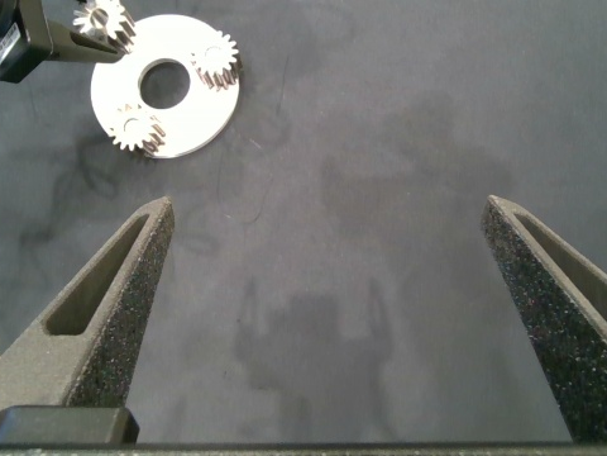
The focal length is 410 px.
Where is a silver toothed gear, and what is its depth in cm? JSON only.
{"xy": [137, 132], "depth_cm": 35.0}
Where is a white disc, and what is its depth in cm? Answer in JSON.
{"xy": [171, 36], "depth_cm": 38.1}
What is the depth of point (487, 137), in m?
0.362
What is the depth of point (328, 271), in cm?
35.4
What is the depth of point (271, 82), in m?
0.378
